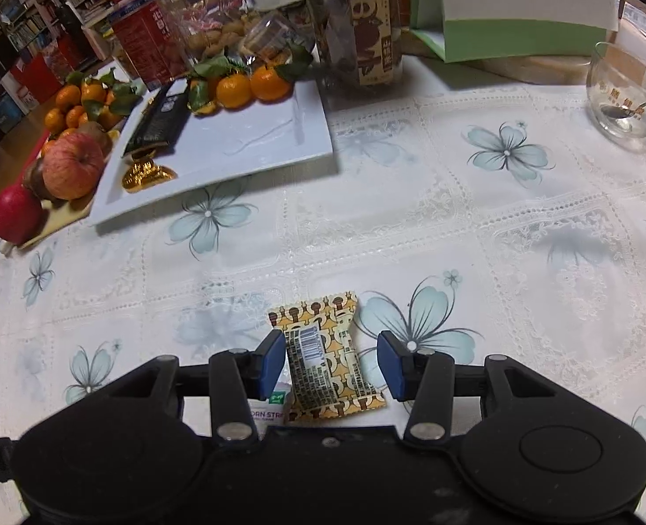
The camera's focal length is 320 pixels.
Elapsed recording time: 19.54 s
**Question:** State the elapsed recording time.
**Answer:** The elapsed recording time is 19.54 seconds.

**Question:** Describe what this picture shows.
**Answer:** A black gripper with blue-tipped fingers is positioned around a small patterned packet on a table, with fruit, a white plate and other items further back.

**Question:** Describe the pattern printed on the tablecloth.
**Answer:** Blue flowers and lace-like designs

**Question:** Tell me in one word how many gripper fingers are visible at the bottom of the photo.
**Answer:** Two

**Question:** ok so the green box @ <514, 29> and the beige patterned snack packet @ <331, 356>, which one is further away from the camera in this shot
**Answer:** The green box is farther.

